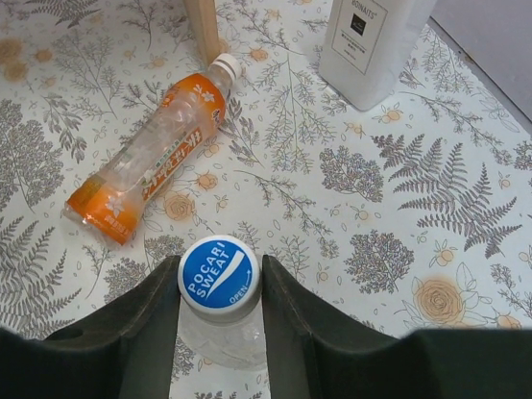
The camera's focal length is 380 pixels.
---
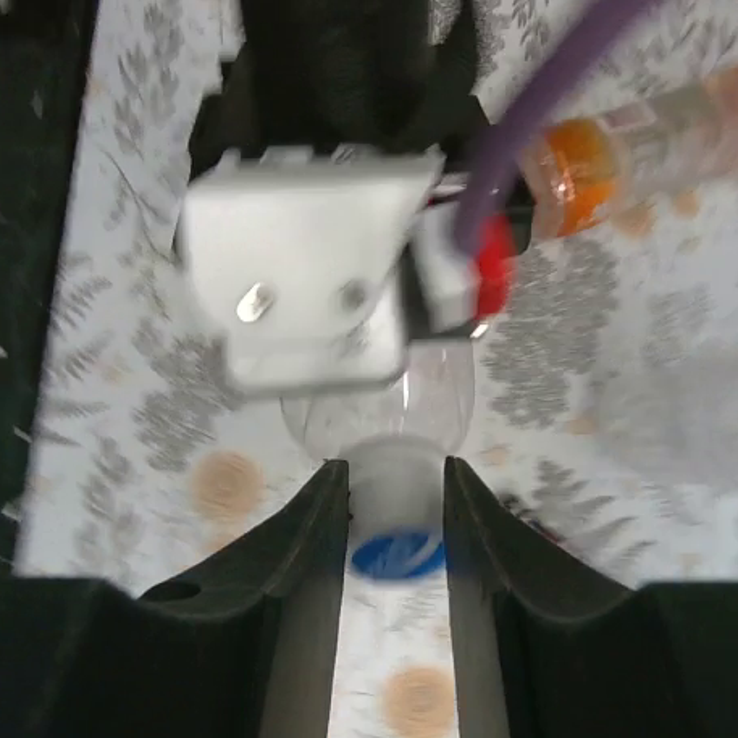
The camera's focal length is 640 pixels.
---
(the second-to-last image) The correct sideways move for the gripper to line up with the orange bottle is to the left.
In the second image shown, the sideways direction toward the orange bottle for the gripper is right.
